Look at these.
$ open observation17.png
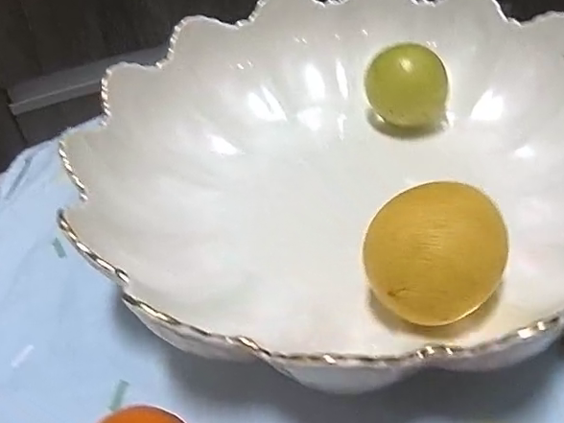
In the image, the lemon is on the right.
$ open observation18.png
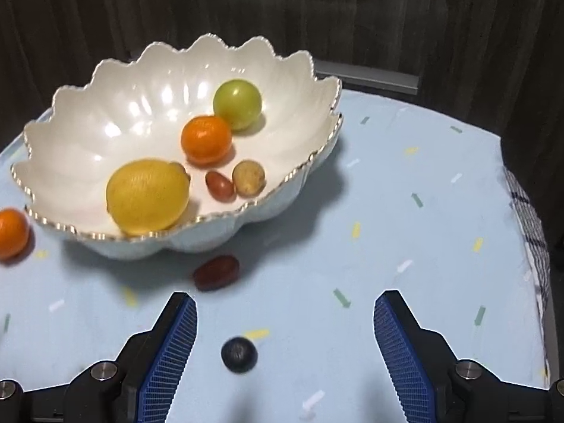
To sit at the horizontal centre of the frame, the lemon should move right.
